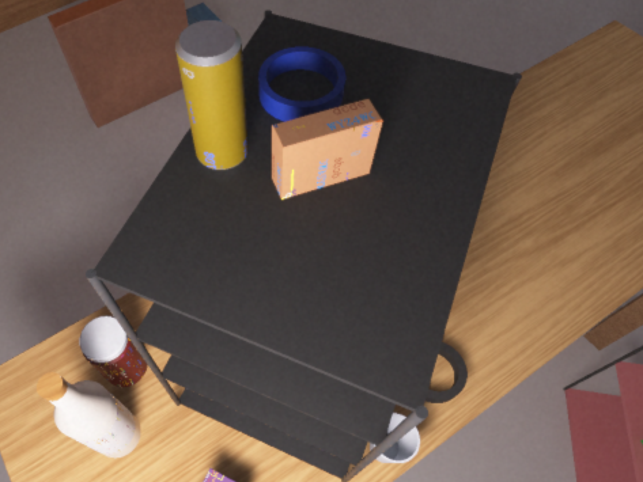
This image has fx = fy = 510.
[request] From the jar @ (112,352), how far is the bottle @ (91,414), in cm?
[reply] Somewhere around 12.2 centimetres.
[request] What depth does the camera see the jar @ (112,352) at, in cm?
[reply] 72.3 centimetres from the camera.
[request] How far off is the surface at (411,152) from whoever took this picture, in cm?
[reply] That's 52.9 centimetres.
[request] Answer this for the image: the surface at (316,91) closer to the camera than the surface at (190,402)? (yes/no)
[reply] Yes
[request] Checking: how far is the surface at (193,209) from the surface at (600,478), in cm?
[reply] My estimate is 177.1 centimetres.
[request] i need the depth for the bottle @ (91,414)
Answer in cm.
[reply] Depth: 61.7 centimetres.
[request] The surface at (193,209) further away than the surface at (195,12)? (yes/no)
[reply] No
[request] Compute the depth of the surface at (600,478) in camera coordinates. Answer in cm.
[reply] Somewhere near 171.4 centimetres.
